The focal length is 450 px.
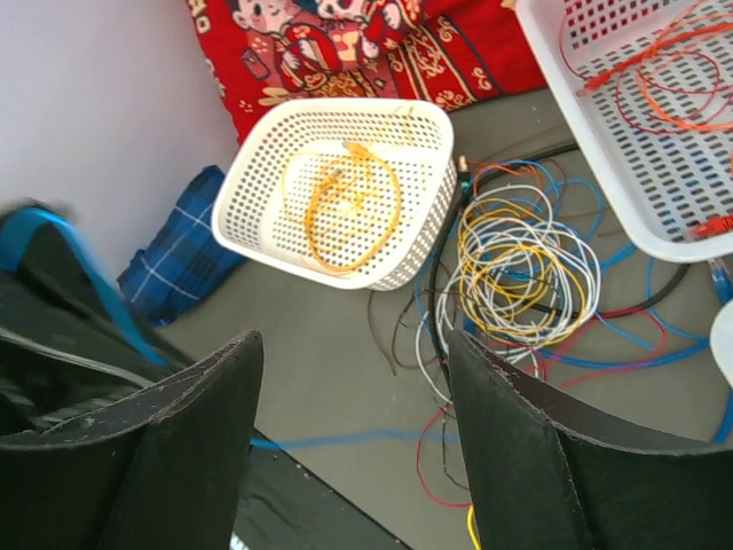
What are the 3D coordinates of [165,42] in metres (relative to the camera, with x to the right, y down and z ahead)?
(-0.339, -0.398, 0.750)

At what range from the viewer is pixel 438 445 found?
463 mm

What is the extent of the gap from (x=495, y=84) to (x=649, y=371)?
36.7 cm

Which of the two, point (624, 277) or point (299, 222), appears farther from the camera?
point (299, 222)

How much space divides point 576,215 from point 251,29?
522 millimetres

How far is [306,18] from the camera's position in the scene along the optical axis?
0.584m

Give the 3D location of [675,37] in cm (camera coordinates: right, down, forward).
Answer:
(32.6, -25.5, 46.8)

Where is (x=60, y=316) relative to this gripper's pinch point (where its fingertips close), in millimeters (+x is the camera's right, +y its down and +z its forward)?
(-111, -6, 17)

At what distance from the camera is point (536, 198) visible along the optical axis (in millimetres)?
497

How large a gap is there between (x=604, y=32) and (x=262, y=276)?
0.541m

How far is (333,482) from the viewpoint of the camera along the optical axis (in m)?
0.508

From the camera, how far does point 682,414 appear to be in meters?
0.367

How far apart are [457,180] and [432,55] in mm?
156

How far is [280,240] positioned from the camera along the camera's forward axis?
691 millimetres

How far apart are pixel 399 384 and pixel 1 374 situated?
1.298 feet

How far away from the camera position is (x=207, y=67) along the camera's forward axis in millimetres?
815

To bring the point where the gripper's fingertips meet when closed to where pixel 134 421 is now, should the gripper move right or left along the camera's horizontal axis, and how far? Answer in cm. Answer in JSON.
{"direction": "left", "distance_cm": 3.6}

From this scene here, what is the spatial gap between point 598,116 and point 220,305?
0.581 m

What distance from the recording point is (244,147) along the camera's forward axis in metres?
0.689

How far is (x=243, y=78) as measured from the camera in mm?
715

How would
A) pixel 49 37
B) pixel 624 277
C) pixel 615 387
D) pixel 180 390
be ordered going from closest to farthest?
1. pixel 180 390
2. pixel 615 387
3. pixel 624 277
4. pixel 49 37

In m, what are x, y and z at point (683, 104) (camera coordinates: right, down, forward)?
(0.317, -0.174, 0.443)

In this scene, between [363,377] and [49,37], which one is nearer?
[363,377]

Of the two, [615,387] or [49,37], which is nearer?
[615,387]

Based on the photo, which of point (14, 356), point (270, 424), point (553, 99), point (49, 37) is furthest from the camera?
point (49, 37)

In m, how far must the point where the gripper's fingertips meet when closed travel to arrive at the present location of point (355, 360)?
0.410

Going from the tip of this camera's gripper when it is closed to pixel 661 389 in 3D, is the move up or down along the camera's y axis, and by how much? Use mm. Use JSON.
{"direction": "down", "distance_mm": 74}
